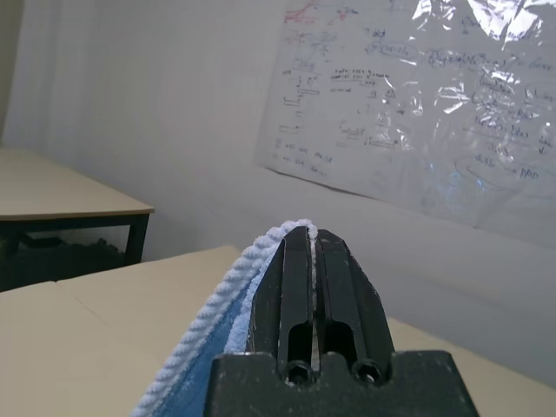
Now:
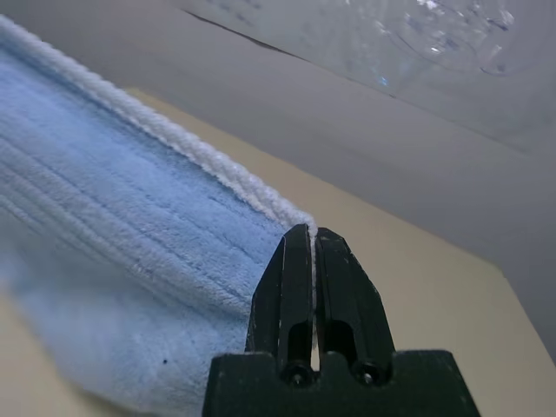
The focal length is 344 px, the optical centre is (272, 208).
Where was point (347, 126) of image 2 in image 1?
[432, 259]
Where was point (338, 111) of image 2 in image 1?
[419, 245]
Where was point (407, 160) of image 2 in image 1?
[507, 291]
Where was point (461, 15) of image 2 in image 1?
[535, 148]
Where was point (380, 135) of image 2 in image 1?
[469, 266]
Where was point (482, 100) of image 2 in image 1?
out of view
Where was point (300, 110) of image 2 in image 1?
[379, 246]
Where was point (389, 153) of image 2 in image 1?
[484, 284]
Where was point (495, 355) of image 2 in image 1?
out of view
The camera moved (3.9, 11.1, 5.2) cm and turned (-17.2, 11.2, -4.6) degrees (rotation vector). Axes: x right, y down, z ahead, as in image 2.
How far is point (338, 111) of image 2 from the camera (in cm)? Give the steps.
Same point in image 1: (419, 245)
Lens distortion: small
Corrected for the turn = (419, 245) rotated by (17.2, -11.2, 4.6) degrees = (346, 150)
Disparity in y = 150 - 111 = 39 px
Pixels from centre = 150 - 208 = -58 px
Depth = (focal length · move down - pixels from centre · move ahead) / disparity = (344 · 11.1 - (-58) · 5.2) / 39 = (3818.4 - (-301.6)) / 39 = 4120 / 39 = 105.6 cm
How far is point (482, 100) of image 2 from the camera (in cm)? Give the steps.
Same point in image 1: out of view, so can't triangulate
Estimated depth ≈ 90.5 cm
